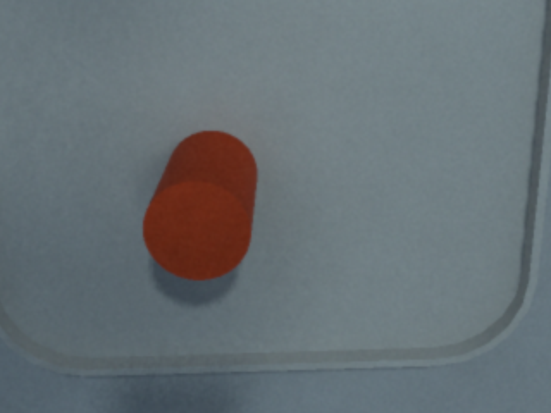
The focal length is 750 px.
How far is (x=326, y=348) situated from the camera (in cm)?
30.3

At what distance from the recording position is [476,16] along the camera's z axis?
25.2cm

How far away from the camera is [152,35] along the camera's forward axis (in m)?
0.256

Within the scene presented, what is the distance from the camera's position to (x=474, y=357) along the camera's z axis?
294 millimetres

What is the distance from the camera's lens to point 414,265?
0.288m

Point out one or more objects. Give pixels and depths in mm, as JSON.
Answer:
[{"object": "cylinder", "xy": [204, 207], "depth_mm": 224}]

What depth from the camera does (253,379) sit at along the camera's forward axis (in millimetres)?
313

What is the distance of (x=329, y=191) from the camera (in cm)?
27.7
